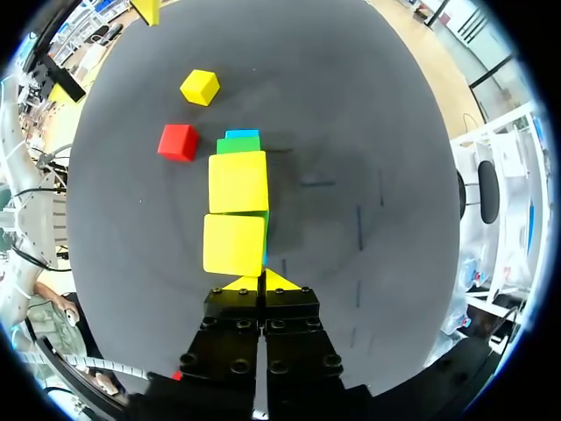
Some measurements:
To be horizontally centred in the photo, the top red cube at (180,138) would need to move right.
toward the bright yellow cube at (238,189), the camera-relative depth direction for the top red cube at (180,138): closer
